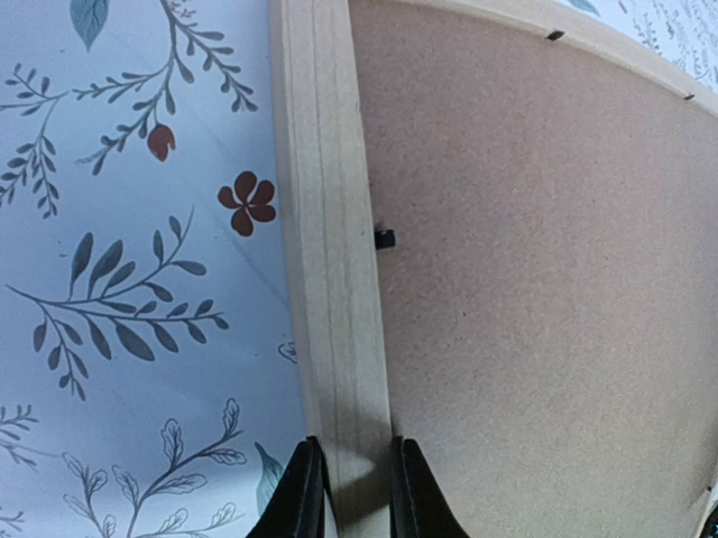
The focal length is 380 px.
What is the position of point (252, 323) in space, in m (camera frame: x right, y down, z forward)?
(-0.029, 0.017, 0.103)

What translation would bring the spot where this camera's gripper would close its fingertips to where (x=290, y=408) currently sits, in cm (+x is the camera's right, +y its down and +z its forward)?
(-2.0, -0.9, 1.3)

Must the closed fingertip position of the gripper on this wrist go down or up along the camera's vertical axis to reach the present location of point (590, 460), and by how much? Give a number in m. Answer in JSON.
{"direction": "down", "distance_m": 0.045}

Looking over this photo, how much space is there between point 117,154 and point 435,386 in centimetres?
11.7

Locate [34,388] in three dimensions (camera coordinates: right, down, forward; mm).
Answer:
(-95, 37, 81)

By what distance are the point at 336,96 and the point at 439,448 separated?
0.365 ft

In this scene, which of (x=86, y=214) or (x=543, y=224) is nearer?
(x=86, y=214)

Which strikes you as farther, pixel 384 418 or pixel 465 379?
pixel 465 379

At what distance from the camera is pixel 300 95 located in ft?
0.301

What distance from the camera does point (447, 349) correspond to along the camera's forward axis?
0.378 ft

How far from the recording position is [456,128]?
0.373 ft

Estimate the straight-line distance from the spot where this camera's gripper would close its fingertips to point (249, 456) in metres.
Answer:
0.034

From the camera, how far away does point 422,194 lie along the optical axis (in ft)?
0.366

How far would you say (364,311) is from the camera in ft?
0.303

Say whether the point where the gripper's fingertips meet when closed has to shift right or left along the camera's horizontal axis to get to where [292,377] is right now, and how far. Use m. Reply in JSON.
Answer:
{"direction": "left", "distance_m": 0.019}

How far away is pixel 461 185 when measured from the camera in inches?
4.55

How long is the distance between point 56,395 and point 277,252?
81 millimetres

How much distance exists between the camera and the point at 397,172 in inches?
4.29

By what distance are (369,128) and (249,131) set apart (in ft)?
0.113

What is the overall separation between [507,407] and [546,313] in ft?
0.123

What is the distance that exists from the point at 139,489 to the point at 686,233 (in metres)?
0.280

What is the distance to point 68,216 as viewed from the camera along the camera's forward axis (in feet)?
0.281

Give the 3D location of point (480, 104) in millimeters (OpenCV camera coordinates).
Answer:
(42, -53, 116)

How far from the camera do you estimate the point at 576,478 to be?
14.4 centimetres

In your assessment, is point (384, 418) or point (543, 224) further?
point (543, 224)
